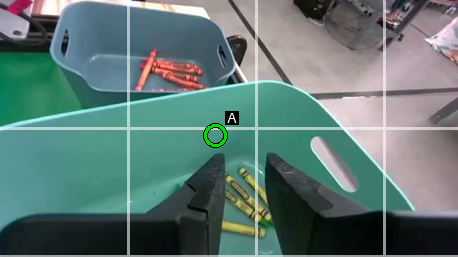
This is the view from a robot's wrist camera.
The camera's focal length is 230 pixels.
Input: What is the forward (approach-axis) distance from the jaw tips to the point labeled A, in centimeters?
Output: Roughly 12.9 cm.
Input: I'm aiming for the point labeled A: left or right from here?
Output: Left.
